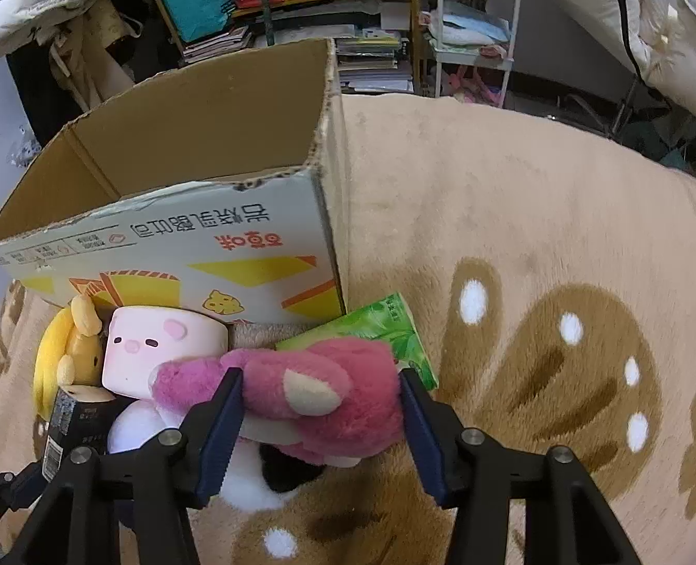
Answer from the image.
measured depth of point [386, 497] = 5.6 inches
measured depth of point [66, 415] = 4.2 inches
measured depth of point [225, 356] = 4.9 inches
